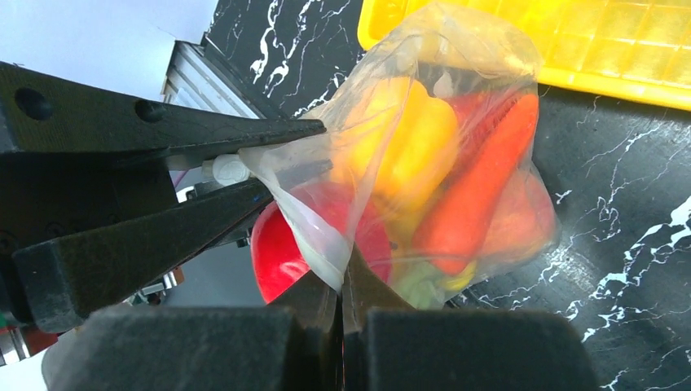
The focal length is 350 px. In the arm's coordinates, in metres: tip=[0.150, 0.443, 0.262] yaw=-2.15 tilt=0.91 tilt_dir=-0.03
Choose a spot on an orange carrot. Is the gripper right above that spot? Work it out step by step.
Orange carrot: pixel (452, 230)
Spot straight below the gripper: (478, 189)
Error right in the picture ~ 0.028 m (measured in the arm's xy plane; from this camera angle, the point appears left of the landing spot)
Error up in the picture ~ -0.002 m
Picture right, in the arm's axes = (cos(yaw), sin(yaw)) = (cos(-2.15), sin(-2.15)) = (-0.547, -0.837)
Picture up, in the arm's axes = (-sin(yaw), cos(yaw)) = (0.837, -0.547)
Move = error right * picture right + error up * picture up = 0.028 * (-0.547, -0.837) + (-0.002) * (0.837, -0.547) = (-0.017, -0.022) m
Target = tip + move = (0.150, 0.443) + (-0.017, -0.022) = (0.133, 0.421) m
Length of the move = sqrt((-0.017)**2 + (-0.022)**2) = 0.028 m
Lined up (within 0.02 m)? 0.028 >= 0.02, so no
